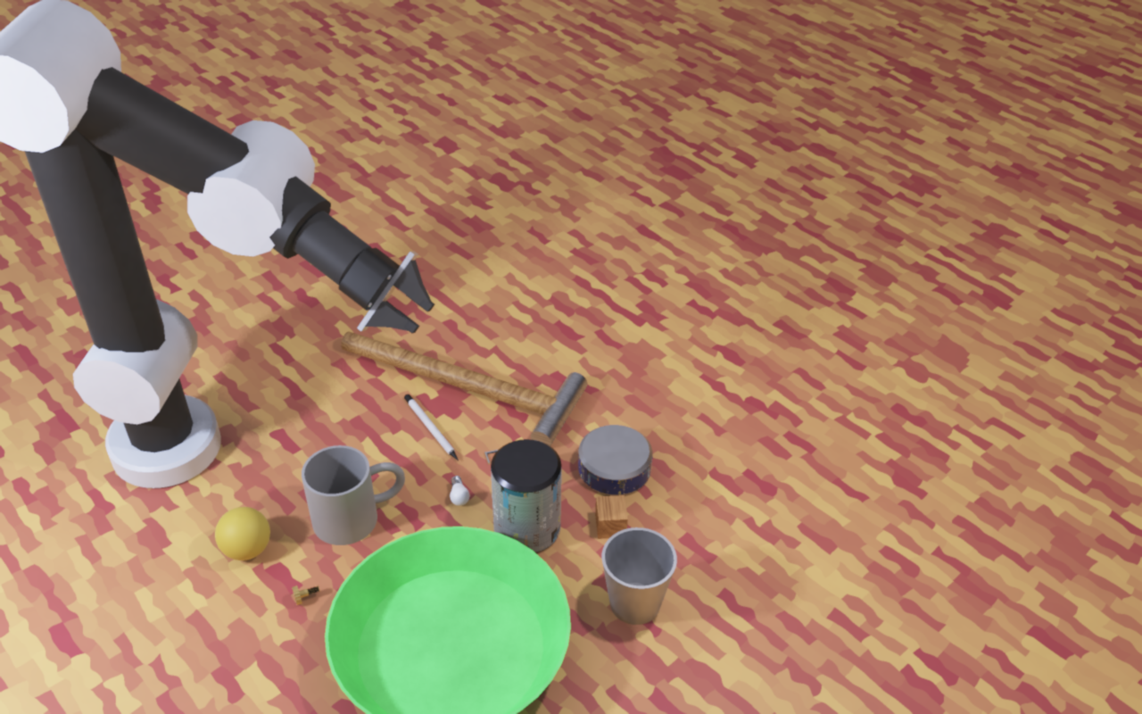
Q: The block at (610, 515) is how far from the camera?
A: 1.25 meters
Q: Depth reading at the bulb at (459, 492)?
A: 1.28 meters
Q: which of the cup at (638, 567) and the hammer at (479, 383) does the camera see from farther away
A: the hammer
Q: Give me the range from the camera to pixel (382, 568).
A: 1.19 meters
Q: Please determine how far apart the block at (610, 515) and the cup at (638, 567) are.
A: 0.07 meters
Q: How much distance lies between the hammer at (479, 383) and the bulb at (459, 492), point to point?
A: 0.17 meters
